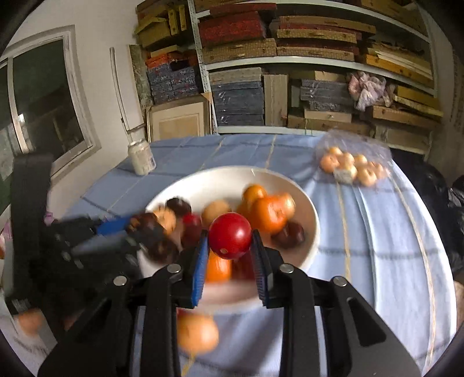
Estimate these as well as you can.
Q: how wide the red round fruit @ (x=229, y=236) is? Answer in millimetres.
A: About 28 mm.
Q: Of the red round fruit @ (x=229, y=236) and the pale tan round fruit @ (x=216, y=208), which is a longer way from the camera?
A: The pale tan round fruit sits farther back.
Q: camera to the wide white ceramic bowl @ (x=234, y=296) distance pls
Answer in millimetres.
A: Somewhere near 166 mm.
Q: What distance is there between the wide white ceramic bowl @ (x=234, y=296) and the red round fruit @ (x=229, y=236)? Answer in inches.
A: My estimate is 4.0 in.
